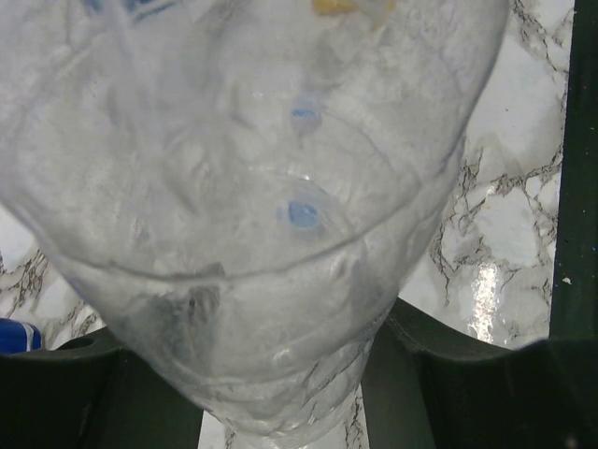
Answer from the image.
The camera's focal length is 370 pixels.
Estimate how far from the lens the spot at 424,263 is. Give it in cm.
25.0 centimetres
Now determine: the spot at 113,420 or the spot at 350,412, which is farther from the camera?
the spot at 350,412
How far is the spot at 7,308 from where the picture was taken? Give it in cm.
29.1 centimetres
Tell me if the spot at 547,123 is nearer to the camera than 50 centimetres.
yes
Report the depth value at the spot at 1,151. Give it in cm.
26.0 centimetres
